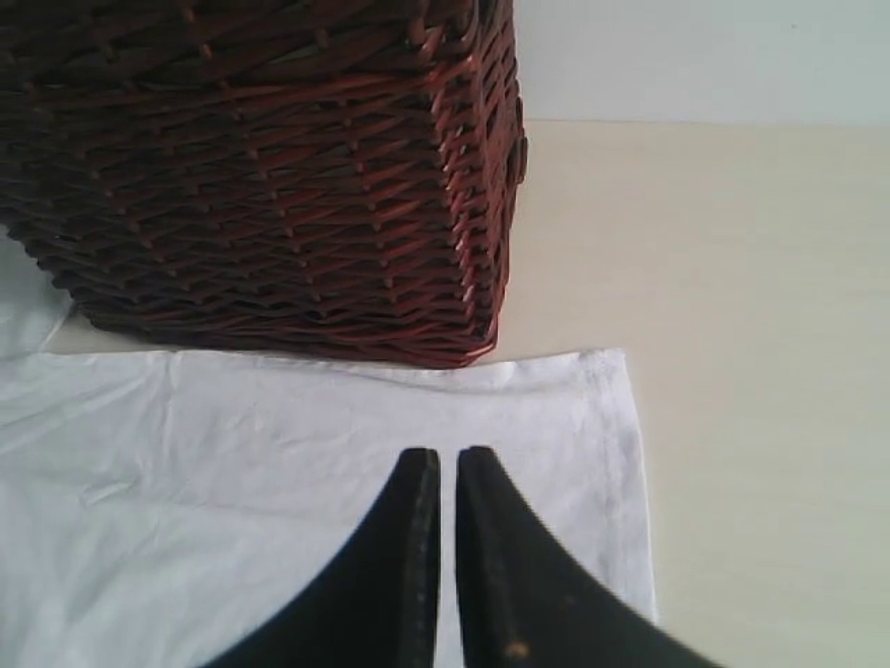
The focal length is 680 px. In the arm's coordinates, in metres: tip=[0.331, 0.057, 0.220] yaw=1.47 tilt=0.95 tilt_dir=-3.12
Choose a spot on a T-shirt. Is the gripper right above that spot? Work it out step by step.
T-shirt: pixel (280, 458)
Spot straight below the gripper: (517, 665)
Gap right in the image ≈ -0.131 m
Gap up in the image ≈ 0.106 m
Image right, in the arm's axes = (cos(yaw), sin(yaw)) = (cos(1.47), sin(1.47)) = (0.101, 0.995)
Image up, in the arm's axes = (-sin(yaw), cos(yaw)) = (-0.995, 0.101)
Move = gap right × image right + gap up × image up = -0.131 × (0.101, 0.995) + 0.106 × (-0.995, 0.101) = (-0.119, -0.120) m
New position = tip + move = (0.331, 0.057) + (-0.119, -0.120) = (0.212, -0.063) m
Length of the move = √((-0.119)² + (-0.120)²) = 0.169 m
Lined up (within 0.02 m)? 0.169 ≥ 0.02, so no
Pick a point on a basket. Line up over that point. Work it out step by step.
Basket: pixel (264, 169)
Spot straight below the gripper: (517, 665)
Gap right in the image ≈ -0.094 m
Gap up in the image ≈ 0.178 m
Image right, in the arm's axes = (cos(yaw), sin(yaw)) = (cos(1.47), sin(1.47)) = (0.101, 0.995)
Image up, in the arm's axes = (-sin(yaw), cos(yaw)) = (-0.995, 0.101)
Move = gap right × image right + gap up × image up = -0.094 × (0.101, 0.995) + 0.178 × (-0.995, 0.101) = (-0.187, -0.076) m
New position = tip + move = (0.331, 0.057) + (-0.187, -0.076) = (0.144, -0.019) m
Length of the move = √((-0.187)² + (-0.076)²) = 0.202 m
Already lined up (within 0.02 m)? 0.202 ≥ 0.02, so no
